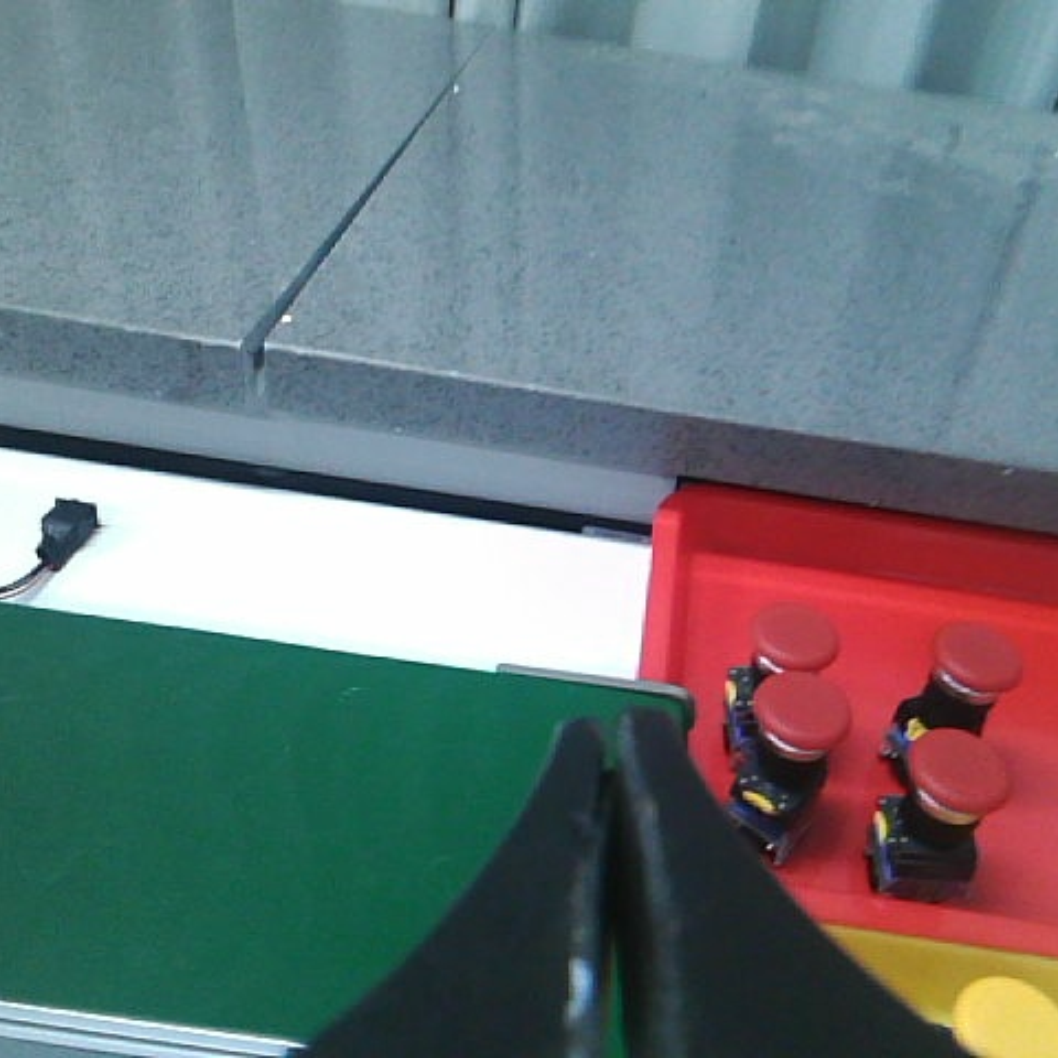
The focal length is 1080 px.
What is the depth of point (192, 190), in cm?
67.9
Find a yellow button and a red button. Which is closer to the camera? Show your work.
Yellow button: at (1001, 1019), depth ≈ 32.9 cm
Red button: at (801, 706), depth ≈ 42.0 cm
Compare the depths: 32.9 < 42.0
Closer to the camera: yellow button
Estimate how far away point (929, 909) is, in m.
0.409
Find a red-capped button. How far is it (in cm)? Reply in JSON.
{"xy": [957, 770], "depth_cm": 40.3}
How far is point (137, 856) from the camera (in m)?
0.348
